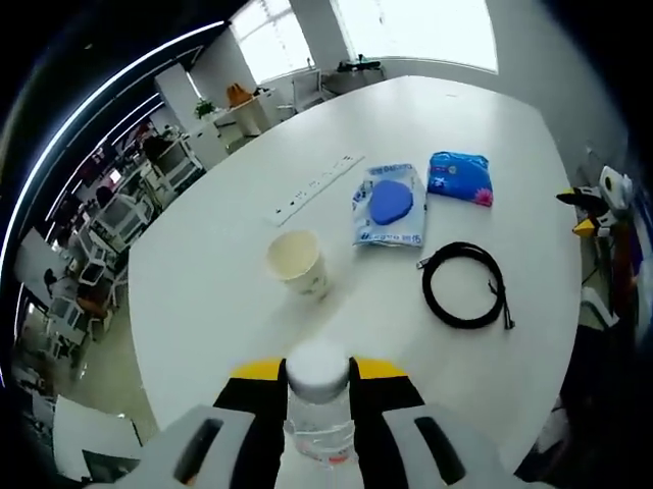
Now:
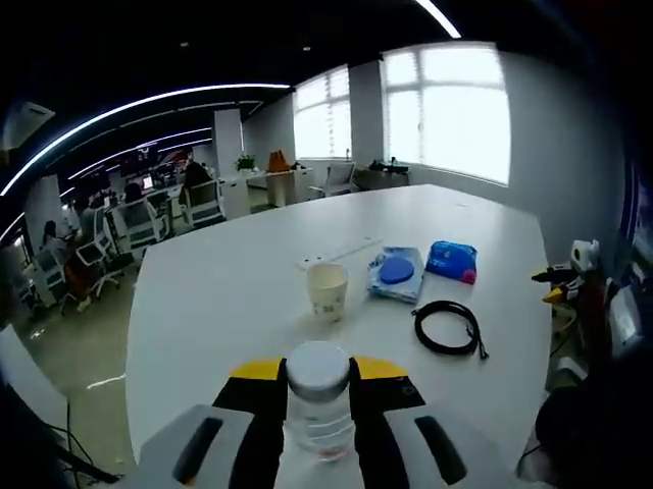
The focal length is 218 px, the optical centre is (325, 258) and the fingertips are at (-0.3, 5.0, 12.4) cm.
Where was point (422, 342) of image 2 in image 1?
[434, 312]
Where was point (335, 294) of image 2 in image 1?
[310, 277]
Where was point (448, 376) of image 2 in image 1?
[467, 355]
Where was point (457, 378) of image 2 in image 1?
[477, 357]
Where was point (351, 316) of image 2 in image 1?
[341, 284]
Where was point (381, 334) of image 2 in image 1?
[383, 305]
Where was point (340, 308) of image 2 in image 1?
[322, 285]
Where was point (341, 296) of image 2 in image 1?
[320, 273]
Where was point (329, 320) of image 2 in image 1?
[314, 299]
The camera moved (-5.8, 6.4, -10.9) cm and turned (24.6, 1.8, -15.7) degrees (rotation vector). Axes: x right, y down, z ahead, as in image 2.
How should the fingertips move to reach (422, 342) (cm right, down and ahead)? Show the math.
Same point in image 1: (434, 312)
Lens distortion: noticeable, but triangulation still works here
With the camera's turn undone = (434, 312) rotated by (-24.6, -1.8, 15.7) degrees = (416, 466)
Shift in y = 466 - 342 = 124 px
Pixels from centre = 466 - 258 = 208 px
Depth = (focal length * move down - pixels from centre * move ahead) / shift = (218 * 6.4 - 208 * (-10.9)) / 124 = (1395.2 - (-2267.2)) / 124 = 3662.4 / 124 = 29.5 cm
Right of the camera ~ 15.1 cm
Down from the camera ~ 13.1 cm
Offset = (right, down, depth) - fingertips = (15.1, 13.1, 29.5) - (-0.3, 5.0, 12.4) = (15.4, 8.1, 17.1) cm
Between the fingers? no
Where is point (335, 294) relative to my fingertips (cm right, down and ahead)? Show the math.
Same point in image 1: (310, 277)
Lens distortion: small
With the camera's turn undone = (310, 277) rotated by (-24.6, -1.8, 15.7) degrees = (281, 374)
Shift in y = 374 - 294 = 80 px
Pixels from centre = 374 - 258 = 116 px
Depth = (focal length * move down - pixels from centre * move ahead) / shift = (218 * 6.4 - 116 * (-10.9)) / 80 = (1395.2 - (-1264.4)) / 80 = 2659.6 / 80 = 33.2 cm
Right of the camera = (x - centre x) * depth / focal length = (335 - 325) * 33.2 / 218 = 1.5 cm
Down from the camera = (y - centre y) * depth / focal length = (294 - 258) * 33.2 / 218 = 5.5 cm
Offset = (right, down, depth) - fingertips = (1.5, 5.5, 33.2) - (-0.3, 5.0, 12.4) = (1.8, 0.5, 20.8) cm
Between the fingers? no
